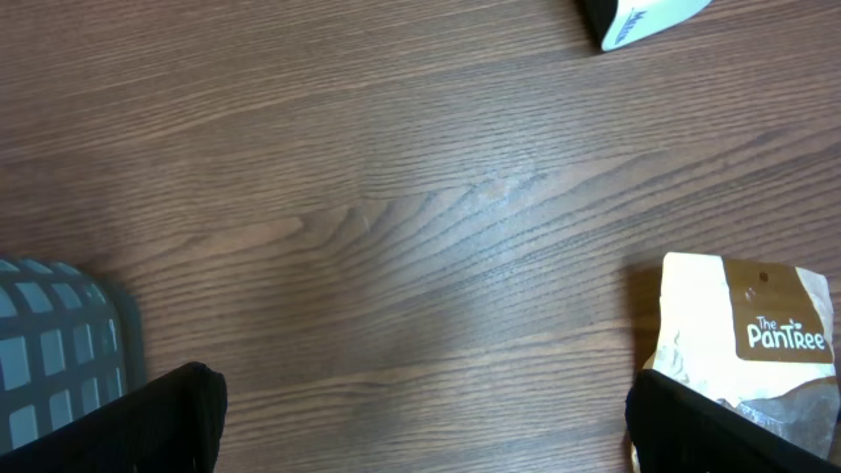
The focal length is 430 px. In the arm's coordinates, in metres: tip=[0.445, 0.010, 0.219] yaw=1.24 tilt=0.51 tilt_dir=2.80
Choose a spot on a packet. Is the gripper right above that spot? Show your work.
Packet: pixel (745, 309)
Spot straight below the gripper: (418, 299)
Offset right in the picture ≈ 0.207 m
Offset up in the picture ≈ -0.001 m
Picture right, in the arm's axes = (cos(yaw), sin(yaw)) = (cos(1.24), sin(1.24)) = (0.325, 0.946)
Picture up, in the arm's axes = (-sin(yaw), cos(yaw)) = (-0.946, 0.325)
Move = offset right × picture right + offset up × picture up = 0.207 × (0.325, 0.946) + (-0.001) × (-0.946, 0.325) = (0.068, 0.195) m
New position = tip + move = (0.445, 0.010) + (0.068, 0.195) = (0.513, 0.205) m
Length of the move = √(0.068² + 0.195²) = 0.207 m
Lined up (within 0.02 m)? 0.207 ≥ 0.02, so no
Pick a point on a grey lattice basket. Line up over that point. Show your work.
Grey lattice basket: pixel (71, 343)
Spot straight below the gripper: (418, 299)
Offset right in the picture ≈ -0.190 m
Offset up in the picture ≈ -0.019 m
Picture right, in the arm's axes = (cos(yaw), sin(yaw)) = (cos(1.24), sin(1.24)) = (0.325, 0.946)
Picture up, in the arm's axes = (-sin(yaw), cos(yaw)) = (-0.946, 0.325)
Move = offset right × picture right + offset up × picture up = -0.190 × (0.325, 0.946) + (-0.019) × (-0.946, 0.325) = (-0.044, -0.186) m
New position = tip + move = (0.445, 0.010) + (-0.044, -0.186) = (0.401, -0.176) m
Length of the move = √((-0.044)² + (-0.186)²) = 0.191 m
Lined up to begin with (within 0.02 m)? 0.191 ≥ 0.02, so no
